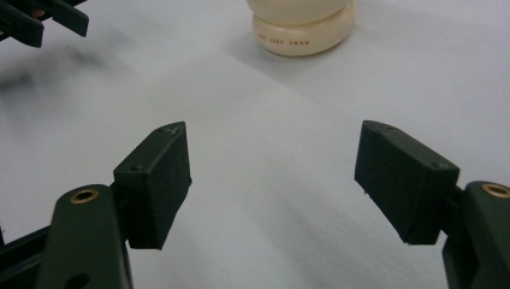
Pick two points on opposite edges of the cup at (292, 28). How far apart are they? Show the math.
Actual size ~ 9.1 cm
Endpoints: (253, 28), (350, 28)
Size in the image = 350 - 253 = 97 px
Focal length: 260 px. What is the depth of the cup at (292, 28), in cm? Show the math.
Distance = focal length * actual size / size in the image = 260 * 9.1 / 97 = 24.4 cm
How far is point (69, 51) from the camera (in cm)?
37.1
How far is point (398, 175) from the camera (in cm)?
8.0
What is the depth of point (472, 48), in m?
0.218
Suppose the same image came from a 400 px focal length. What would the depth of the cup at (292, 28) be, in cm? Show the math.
Distance = focal length * actual size / size in the image = 400 * 9.1 / 97 = 37.5 cm
